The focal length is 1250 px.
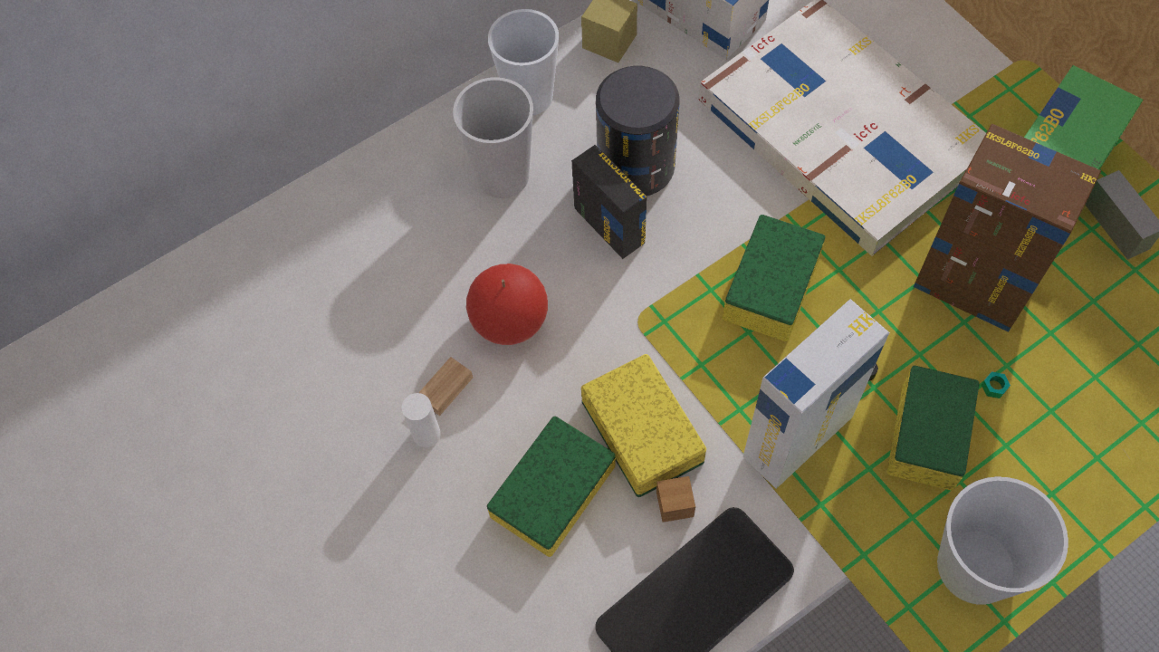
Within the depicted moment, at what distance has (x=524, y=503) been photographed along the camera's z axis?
1.018 m

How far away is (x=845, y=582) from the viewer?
1.023 metres

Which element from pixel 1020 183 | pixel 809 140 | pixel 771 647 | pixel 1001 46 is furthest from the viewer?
pixel 771 647

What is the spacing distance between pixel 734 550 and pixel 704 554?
0.083 ft

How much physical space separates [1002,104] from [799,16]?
0.703ft

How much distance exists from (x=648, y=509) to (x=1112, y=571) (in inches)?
46.18

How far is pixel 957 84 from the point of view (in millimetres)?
1226

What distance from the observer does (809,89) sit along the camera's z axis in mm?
1194

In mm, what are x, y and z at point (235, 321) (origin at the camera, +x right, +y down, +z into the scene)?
(-311, -4, 1132)

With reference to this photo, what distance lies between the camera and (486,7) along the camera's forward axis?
51.02 inches

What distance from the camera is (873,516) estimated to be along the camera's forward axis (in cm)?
103.3

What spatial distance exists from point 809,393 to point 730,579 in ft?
0.626

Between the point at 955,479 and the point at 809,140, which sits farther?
the point at 809,140

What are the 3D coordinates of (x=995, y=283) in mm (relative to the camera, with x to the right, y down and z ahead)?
(351, -36, 1055)

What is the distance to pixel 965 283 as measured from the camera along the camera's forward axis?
1079mm

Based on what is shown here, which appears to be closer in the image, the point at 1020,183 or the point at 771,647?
the point at 1020,183

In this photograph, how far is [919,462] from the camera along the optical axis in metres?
1.010
